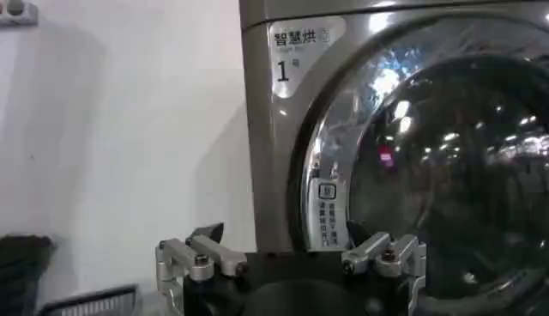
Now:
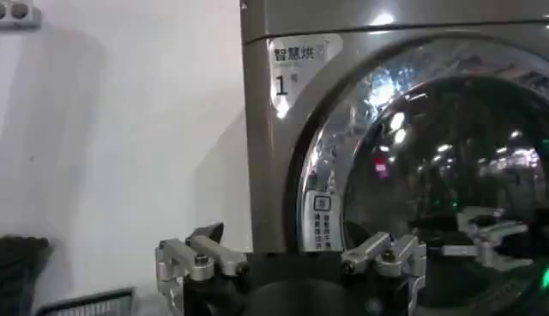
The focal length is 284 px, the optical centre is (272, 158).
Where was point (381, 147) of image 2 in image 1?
[385, 135]
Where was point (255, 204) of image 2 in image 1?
[257, 195]
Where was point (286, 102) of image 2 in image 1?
[287, 88]
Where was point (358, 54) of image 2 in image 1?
[361, 37]
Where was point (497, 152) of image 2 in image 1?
[506, 140]
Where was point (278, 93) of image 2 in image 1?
[279, 79]
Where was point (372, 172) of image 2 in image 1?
[377, 162]
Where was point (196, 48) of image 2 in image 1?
[195, 42]
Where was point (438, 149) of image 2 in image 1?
[445, 138]
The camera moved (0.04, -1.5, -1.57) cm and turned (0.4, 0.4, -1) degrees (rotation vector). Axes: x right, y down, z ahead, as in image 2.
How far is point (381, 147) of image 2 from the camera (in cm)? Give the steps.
Same point in image 1: (385, 135)
Lens distortion: small
Corrected for the turn = (385, 135) rotated by (-0.4, -0.4, 1) degrees = (383, 139)
Disparity in y = 139 - 147 = -8 px, too small to triangulate
Depth ~ 47.5 cm
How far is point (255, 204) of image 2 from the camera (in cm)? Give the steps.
Same point in image 1: (257, 195)
Lens distortion: small
Corrected for the turn = (257, 195) rotated by (-0.4, -0.4, 1) degrees = (254, 197)
Disparity in y = 197 - 204 = -7 px, too small to triangulate
Depth ~ 49.9 cm
